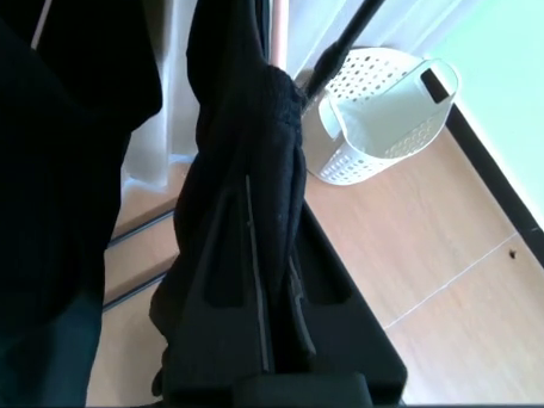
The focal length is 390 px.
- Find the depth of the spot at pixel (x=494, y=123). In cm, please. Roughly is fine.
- About 148 cm
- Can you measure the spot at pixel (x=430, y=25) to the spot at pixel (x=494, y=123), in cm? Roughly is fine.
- About 45 cm
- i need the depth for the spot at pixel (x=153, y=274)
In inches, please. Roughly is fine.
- About 45 in
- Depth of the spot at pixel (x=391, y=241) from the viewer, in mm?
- About 1432 mm
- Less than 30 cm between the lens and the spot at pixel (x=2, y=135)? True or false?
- True
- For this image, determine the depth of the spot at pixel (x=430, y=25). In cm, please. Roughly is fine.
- About 129 cm
